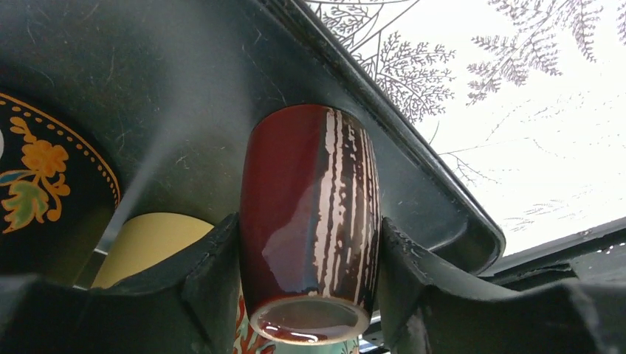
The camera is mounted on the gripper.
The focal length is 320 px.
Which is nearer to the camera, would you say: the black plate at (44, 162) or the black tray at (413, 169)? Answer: the black plate
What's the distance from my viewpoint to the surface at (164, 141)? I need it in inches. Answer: 6.3 inches
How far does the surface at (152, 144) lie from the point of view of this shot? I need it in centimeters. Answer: 16.2 centimeters
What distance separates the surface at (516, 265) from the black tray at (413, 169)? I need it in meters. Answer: 0.162 meters
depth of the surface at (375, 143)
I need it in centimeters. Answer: 16.2 centimeters
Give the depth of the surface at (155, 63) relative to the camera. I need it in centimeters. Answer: 13.2 centimeters
